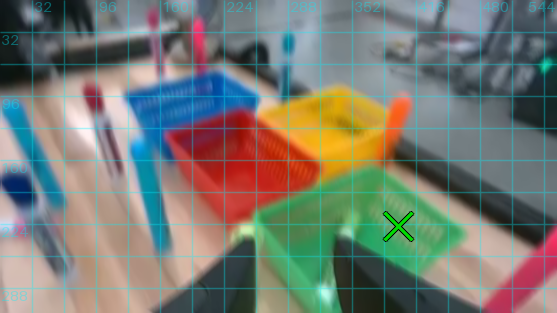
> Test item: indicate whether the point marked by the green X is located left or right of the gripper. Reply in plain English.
Aligning the TCP with the point marked by the green X requires a shift to the right.
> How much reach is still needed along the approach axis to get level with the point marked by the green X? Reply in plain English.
Moving straight along its axis, the tool tip reaches the level of the point marked by the green X after 0.208 metres.
